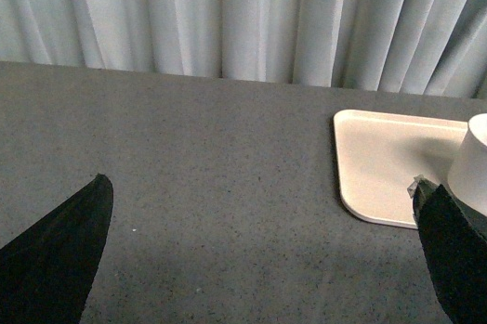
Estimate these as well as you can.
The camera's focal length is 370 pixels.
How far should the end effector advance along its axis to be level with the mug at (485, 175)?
20.9 centimeters
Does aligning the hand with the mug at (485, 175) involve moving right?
yep
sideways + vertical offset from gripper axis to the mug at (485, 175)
right: 25.1 centimeters, down: 17.1 centimeters
